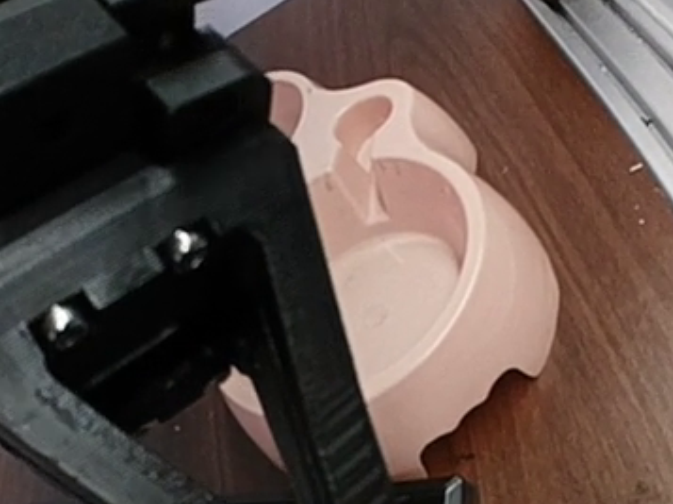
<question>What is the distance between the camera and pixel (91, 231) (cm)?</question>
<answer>8.3</answer>
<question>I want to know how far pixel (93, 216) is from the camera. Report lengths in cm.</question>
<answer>8.3</answer>
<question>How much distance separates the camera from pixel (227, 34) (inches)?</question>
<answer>26.8</answer>
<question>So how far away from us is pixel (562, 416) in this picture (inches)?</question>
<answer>8.9</answer>
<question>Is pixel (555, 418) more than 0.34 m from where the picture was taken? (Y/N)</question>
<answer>N</answer>
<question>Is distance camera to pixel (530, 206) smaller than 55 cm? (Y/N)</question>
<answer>Y</answer>
